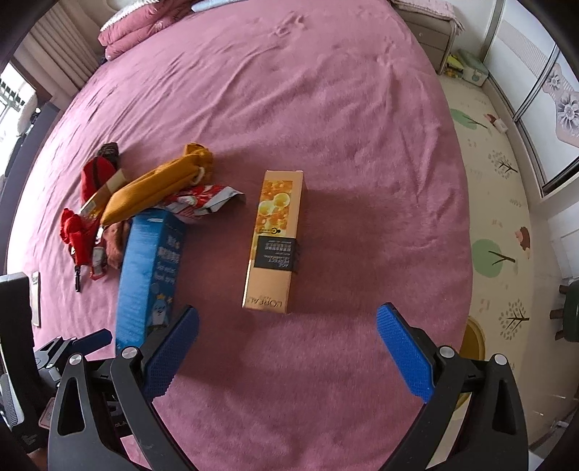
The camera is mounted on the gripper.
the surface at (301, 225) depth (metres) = 0.201
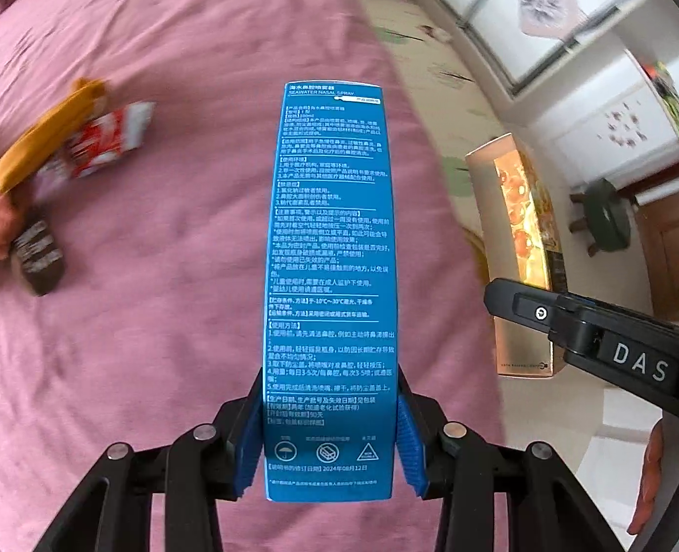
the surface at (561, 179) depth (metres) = 1.150
